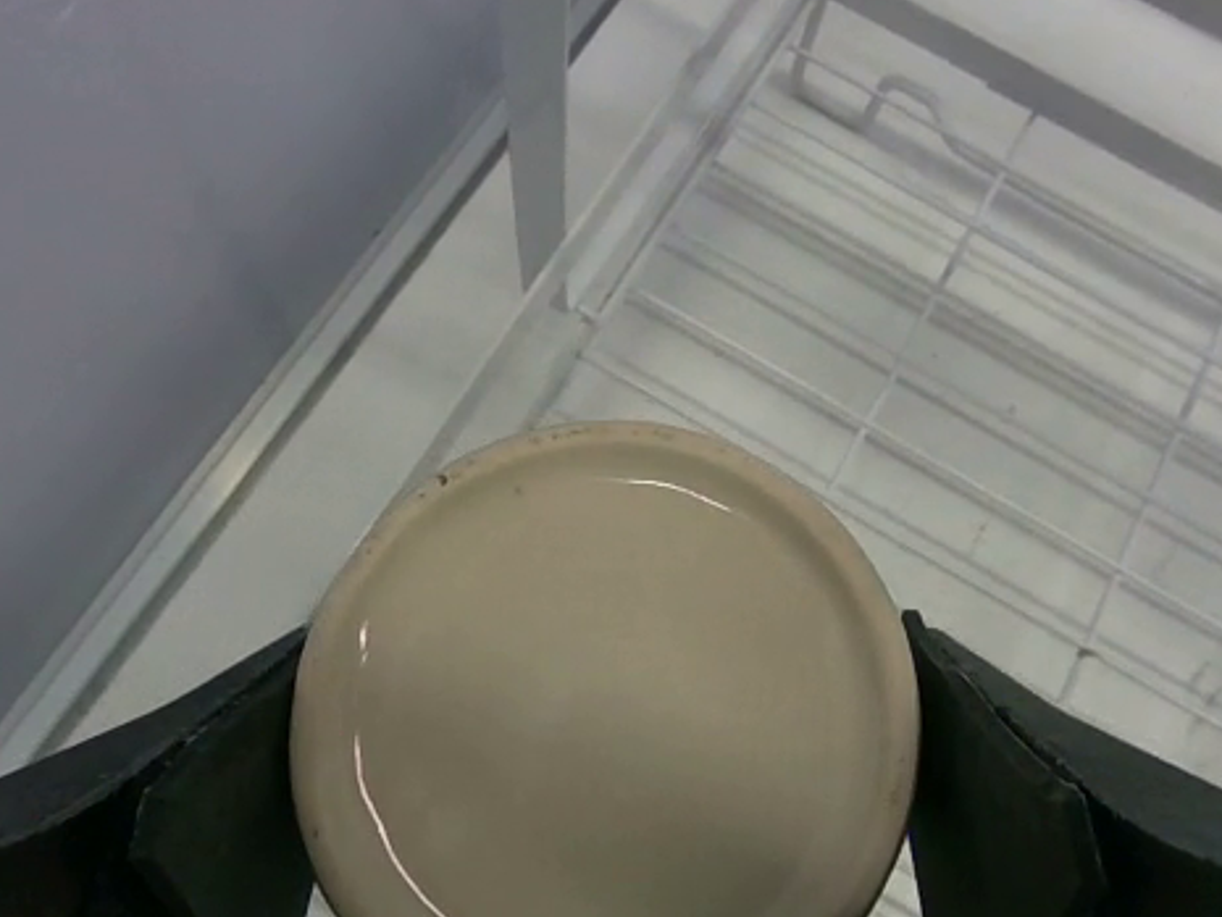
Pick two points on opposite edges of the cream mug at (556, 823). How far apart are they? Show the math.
Physical size: about 6.8 cm
Endpoints: (314, 860), (914, 769)
Size in the image = sqrt((914 - 314)^2 + (860 - 769)^2) = 607 px
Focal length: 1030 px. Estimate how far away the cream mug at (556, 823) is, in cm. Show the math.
Depth = focal length * physical size / size in the image = 1030 * 6.8 / 607 = 11.5 cm
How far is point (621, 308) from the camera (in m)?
0.36
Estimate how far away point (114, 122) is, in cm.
25.3
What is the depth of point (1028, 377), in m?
0.36
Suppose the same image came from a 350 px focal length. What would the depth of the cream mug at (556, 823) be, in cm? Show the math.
Depth = focal length * physical size / size in the image = 350 * 6.8 / 607 = 3.9 cm
